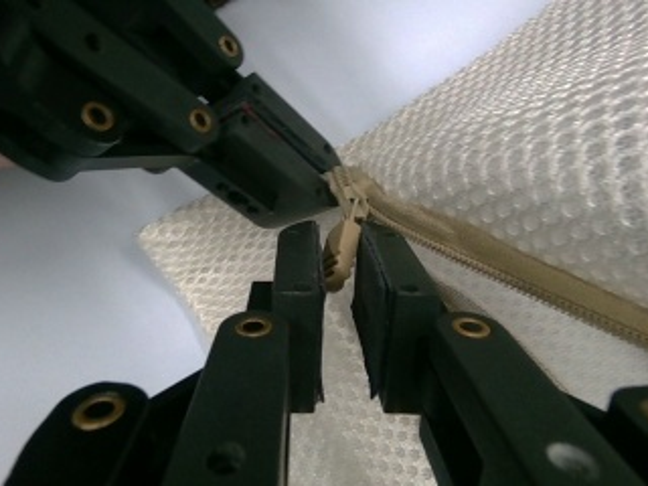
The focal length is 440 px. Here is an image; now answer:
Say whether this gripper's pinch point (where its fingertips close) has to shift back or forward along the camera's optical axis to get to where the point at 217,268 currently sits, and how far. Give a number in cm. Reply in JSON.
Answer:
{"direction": "forward", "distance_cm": 2.6}

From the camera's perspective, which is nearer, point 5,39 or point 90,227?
point 5,39

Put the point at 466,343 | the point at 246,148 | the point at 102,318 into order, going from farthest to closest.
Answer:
the point at 102,318 → the point at 246,148 → the point at 466,343

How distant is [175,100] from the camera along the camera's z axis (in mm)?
89

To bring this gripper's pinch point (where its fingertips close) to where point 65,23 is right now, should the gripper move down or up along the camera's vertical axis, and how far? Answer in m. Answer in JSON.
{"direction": "up", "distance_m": 0.043}

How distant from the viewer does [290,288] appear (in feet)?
0.243

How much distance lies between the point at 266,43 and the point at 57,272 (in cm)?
11.9

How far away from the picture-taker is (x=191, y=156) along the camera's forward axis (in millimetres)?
101

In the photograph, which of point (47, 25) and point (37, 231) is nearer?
point (47, 25)

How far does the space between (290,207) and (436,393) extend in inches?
2.36

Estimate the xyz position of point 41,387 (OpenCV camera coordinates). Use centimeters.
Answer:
(-8.8, 4.5, 13.2)

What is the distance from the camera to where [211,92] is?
0.111 m

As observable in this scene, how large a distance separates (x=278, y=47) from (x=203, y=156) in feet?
0.310

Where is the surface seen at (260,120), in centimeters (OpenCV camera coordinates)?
(-1.6, -3.1, 10.9)

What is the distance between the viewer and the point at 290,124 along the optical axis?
0.386ft

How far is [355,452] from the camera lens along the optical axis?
0.126m

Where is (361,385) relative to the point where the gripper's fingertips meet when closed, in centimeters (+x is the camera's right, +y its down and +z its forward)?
(0.8, 3.5, 1.5)

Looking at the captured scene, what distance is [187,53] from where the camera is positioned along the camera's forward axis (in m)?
0.102

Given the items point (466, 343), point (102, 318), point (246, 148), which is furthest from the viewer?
point (102, 318)

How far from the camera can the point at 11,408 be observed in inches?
5.13

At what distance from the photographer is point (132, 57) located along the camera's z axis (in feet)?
0.267

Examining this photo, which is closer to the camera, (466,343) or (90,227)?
(466,343)

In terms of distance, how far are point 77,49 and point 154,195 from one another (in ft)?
0.283

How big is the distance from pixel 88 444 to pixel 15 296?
0.398 feet

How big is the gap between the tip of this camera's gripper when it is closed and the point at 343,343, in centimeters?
2.3

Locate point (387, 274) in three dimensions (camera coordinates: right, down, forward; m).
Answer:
(0.011, 0.005, 0.078)
